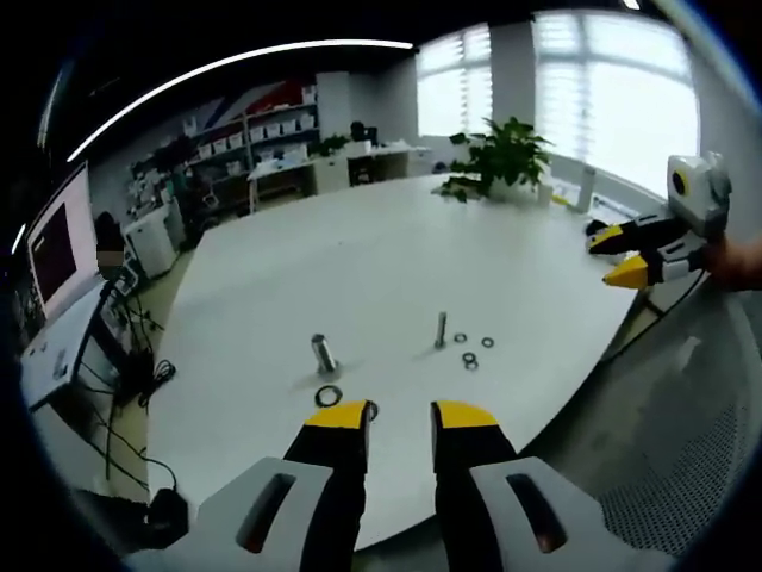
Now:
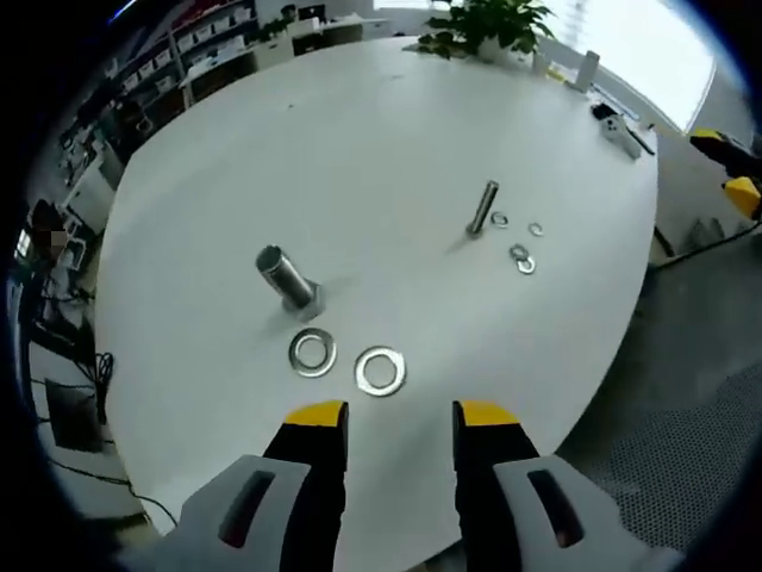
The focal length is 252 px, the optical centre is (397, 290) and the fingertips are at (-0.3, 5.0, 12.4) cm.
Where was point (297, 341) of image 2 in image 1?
[321, 390]
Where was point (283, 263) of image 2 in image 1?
[324, 344]
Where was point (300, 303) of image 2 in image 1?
[329, 369]
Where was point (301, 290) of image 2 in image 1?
[330, 362]
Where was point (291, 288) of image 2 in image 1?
[325, 358]
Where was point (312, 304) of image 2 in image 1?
[334, 373]
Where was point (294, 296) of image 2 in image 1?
[326, 363]
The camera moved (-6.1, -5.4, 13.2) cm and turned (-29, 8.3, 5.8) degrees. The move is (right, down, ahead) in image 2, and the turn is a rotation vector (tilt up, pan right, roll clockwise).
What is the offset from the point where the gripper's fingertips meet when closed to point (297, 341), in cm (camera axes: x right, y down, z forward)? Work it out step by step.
In image 1: (321, 390)
Lens distortion: too large to triangulate
Depth by eye: about 17.6 cm
Right of the camera: about -7.5 cm
Down from the camera: about 3.8 cm
From the fingertips = (right, down, depth) - fingertips = (-7.5, 3.8, 17.6) - (-0.3, 5.0, 12.4) = (-7.2, -1.2, 5.2) cm
Between the fingers? no
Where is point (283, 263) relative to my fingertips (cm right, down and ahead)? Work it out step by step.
In image 1: (324, 344)
Lens distortion: too large to triangulate
Depth by eye: about 13.1 cm
Right of the camera: about -6.3 cm
Down from the camera: about -1.5 cm
From the fingertips = (right, down, depth) - fingertips = (-6.3, -1.5, 13.1) - (-0.3, 5.0, 12.4) = (-6.0, -6.5, 0.7) cm
Between the fingers? no
